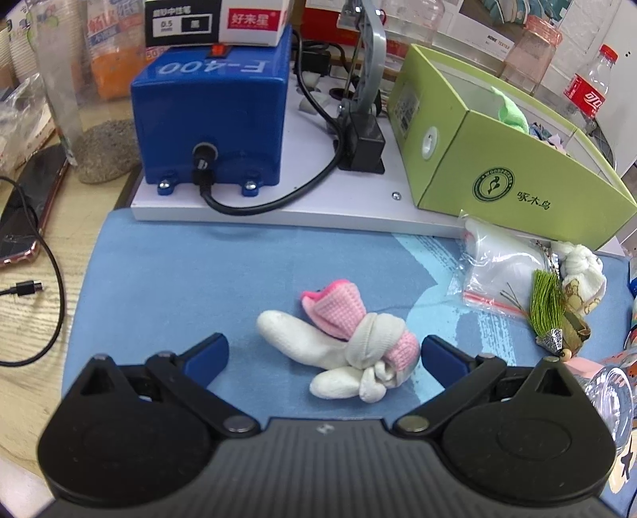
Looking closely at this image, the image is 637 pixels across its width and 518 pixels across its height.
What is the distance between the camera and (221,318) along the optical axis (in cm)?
15.5

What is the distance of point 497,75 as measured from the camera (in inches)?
10.95

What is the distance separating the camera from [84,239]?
0.166 m

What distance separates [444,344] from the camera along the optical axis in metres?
0.119

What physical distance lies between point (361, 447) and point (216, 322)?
0.122m

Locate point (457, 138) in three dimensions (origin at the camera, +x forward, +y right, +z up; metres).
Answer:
(0.157, 0.079, 0.077)

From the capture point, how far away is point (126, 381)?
67 millimetres

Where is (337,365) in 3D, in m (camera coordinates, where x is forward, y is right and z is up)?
(0.139, 0.005, -0.049)

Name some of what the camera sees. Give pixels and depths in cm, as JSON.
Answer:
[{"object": "green box", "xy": [514, 175], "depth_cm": 17.7}, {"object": "knotted pink-and-white sock", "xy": [345, 345], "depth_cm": 13.9}, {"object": "blue mat", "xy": [179, 279], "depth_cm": 16.1}]

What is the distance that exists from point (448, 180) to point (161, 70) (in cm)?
19.7

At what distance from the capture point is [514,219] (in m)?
0.215

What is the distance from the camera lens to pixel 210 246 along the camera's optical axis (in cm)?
17.7

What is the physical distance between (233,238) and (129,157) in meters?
0.131

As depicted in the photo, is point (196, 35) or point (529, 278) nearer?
point (196, 35)

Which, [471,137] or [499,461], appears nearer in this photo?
[499,461]

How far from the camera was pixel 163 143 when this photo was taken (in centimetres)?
15.2

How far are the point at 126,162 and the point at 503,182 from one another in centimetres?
30.1

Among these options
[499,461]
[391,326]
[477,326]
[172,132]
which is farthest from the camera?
[477,326]
